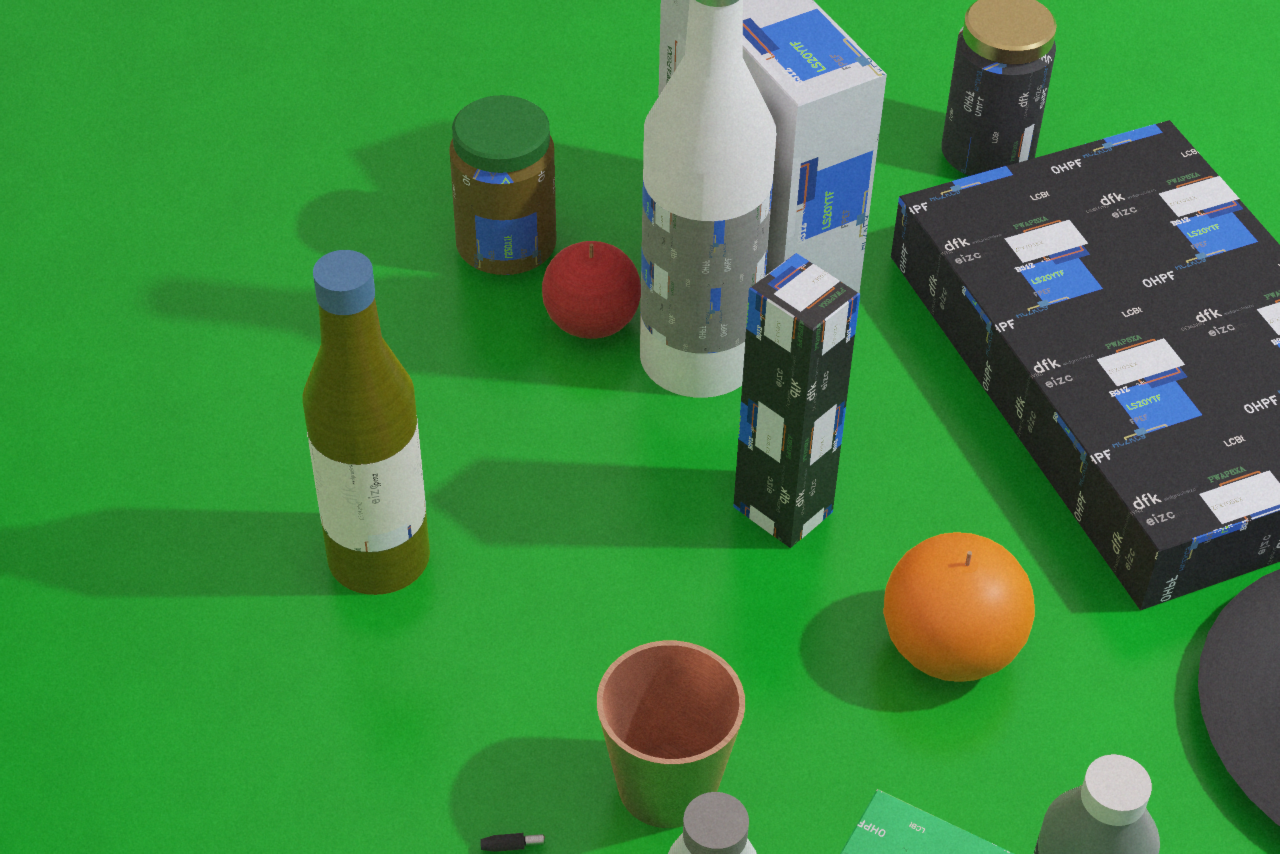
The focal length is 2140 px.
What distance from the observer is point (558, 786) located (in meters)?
1.15

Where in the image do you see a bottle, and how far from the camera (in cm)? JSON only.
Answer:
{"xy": [363, 437], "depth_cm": 113.4}

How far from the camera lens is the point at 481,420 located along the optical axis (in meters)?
1.33

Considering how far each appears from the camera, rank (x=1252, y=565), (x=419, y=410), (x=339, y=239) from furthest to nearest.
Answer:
1. (x=339, y=239)
2. (x=419, y=410)
3. (x=1252, y=565)

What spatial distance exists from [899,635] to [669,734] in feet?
0.45

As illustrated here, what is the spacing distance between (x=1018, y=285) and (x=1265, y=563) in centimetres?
22.7

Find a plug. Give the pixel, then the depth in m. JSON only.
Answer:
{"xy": [510, 842], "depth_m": 1.120}

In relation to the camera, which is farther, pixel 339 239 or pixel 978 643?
pixel 339 239

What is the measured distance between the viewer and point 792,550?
1.26 meters

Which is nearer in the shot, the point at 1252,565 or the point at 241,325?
the point at 1252,565

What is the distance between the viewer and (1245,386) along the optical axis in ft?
4.19

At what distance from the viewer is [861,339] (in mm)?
1377

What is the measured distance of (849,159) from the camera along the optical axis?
1274mm

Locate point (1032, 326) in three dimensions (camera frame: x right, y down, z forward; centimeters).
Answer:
(24.0, -6.1, 130.8)

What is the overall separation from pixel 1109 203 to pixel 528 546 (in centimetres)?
44.3

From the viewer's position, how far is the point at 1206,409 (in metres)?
1.26

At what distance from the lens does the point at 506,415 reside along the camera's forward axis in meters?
1.33

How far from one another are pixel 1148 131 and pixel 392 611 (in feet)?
1.98

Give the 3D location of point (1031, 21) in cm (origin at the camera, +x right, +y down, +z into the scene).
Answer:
(25.7, -26.6, 140.9)
